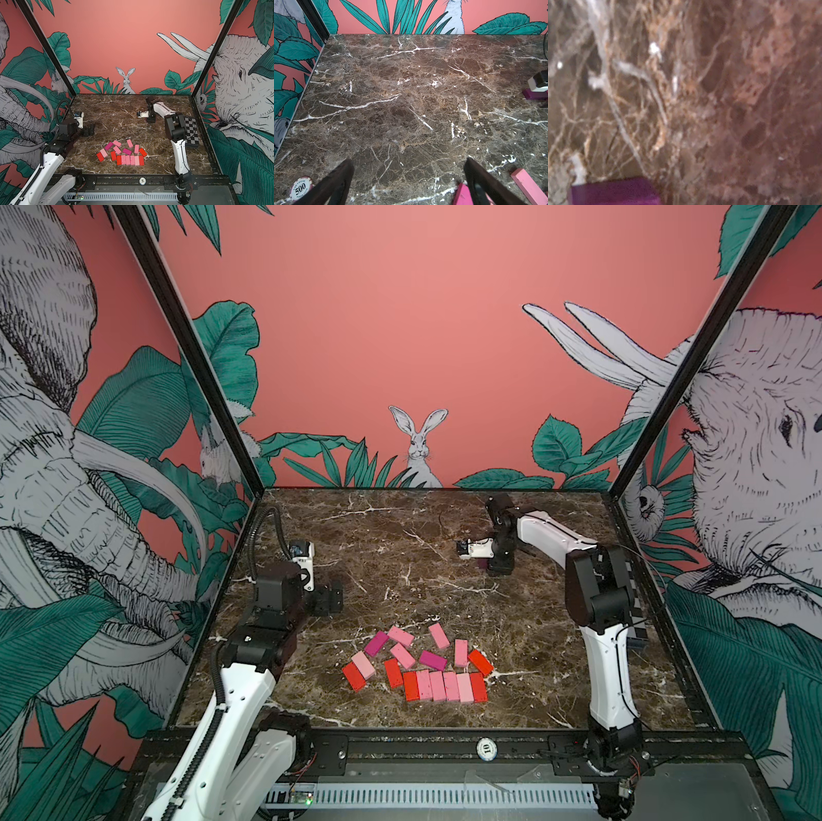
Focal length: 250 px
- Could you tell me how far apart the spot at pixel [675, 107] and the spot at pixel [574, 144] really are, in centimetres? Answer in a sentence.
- Going straight from the spot at pixel [675, 107] to the spot at pixel [574, 144] covers 3.6 cm.
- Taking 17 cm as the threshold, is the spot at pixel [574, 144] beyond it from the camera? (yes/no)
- no
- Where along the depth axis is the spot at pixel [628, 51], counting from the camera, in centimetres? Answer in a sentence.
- The spot at pixel [628, 51] is at a depth of 7.9 cm.
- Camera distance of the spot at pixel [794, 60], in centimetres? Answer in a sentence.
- The estimated depth of the spot at pixel [794, 60] from the camera is 10.8 cm.
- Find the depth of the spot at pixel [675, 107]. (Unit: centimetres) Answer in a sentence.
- In this image, the depth of the spot at pixel [675, 107] is roughly 9.1 cm.
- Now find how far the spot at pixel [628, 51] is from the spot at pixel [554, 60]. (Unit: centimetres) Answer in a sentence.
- The actual distance between the spot at pixel [554, 60] and the spot at pixel [628, 51] is close to 2.3 cm.
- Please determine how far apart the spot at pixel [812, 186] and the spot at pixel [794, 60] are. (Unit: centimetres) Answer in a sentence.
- The Euclidean distance from the spot at pixel [812, 186] to the spot at pixel [794, 60] measures 5.4 cm.
